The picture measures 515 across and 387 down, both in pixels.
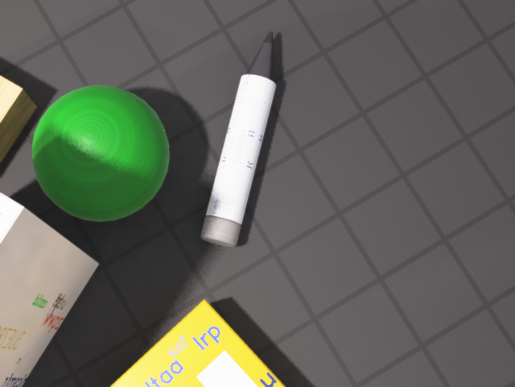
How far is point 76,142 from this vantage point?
439 millimetres

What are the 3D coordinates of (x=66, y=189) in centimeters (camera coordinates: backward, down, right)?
(-44.6, -0.2, -8.9)

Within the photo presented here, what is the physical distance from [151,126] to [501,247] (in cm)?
19.1

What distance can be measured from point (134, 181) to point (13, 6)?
143 millimetres

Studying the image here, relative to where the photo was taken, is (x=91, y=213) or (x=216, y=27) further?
(x=216, y=27)

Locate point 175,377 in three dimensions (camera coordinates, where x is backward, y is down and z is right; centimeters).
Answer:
(-45.6, 8.8, -3.9)

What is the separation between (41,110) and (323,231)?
16.3cm

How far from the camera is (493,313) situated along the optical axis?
48.9cm

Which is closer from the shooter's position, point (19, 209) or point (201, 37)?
point (19, 209)

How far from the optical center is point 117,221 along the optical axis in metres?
0.499

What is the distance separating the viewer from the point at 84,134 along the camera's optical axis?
439mm

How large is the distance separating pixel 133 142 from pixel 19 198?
9.1cm

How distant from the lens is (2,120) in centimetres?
47.7

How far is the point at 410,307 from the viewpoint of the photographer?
49.0 centimetres

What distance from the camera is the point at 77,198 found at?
44.7 cm

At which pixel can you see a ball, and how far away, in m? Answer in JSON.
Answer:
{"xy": [100, 153], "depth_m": 0.438}

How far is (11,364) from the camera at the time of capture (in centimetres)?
43.8
